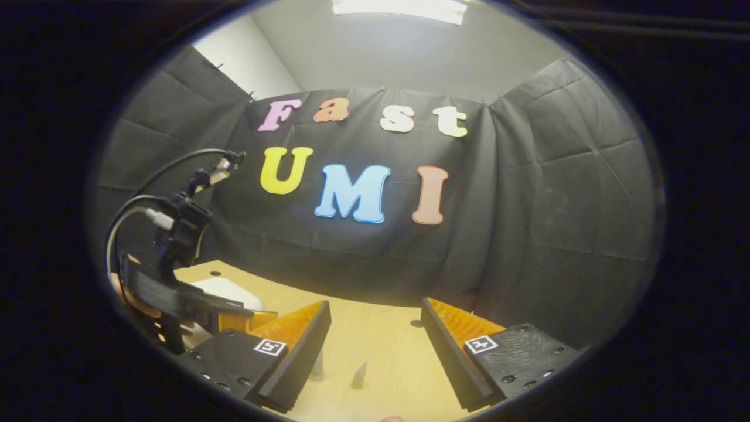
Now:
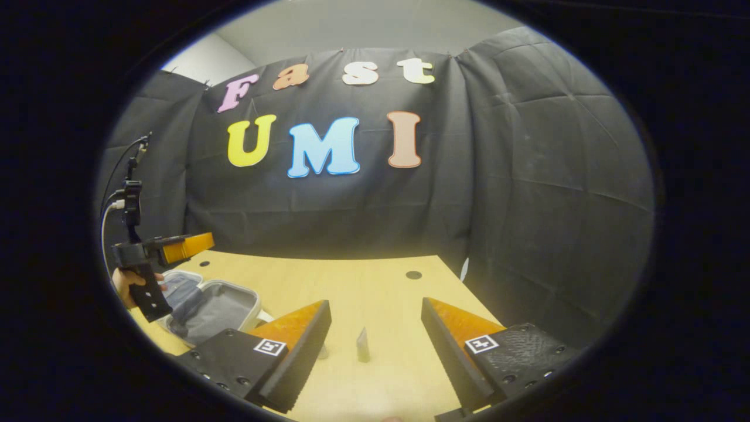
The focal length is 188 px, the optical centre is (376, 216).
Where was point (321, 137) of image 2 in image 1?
[352, 181]
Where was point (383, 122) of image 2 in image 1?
[413, 175]
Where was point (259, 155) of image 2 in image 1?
[291, 185]
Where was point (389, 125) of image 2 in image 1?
[418, 180]
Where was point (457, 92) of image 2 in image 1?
[486, 148]
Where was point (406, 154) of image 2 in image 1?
[430, 211]
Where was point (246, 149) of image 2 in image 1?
[279, 176]
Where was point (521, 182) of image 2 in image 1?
[534, 245]
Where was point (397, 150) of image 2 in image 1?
[422, 206]
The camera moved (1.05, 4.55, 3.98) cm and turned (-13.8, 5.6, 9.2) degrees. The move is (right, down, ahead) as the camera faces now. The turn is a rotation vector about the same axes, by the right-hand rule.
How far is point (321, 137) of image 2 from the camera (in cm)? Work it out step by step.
Match in image 1: (352, 181)
Lens distortion: too large to triangulate
Depth by eye: about 75.9 cm
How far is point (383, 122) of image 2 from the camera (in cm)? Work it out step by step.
Match in image 1: (413, 175)
Lens distortion: too large to triangulate
Depth by eye: about 75.6 cm
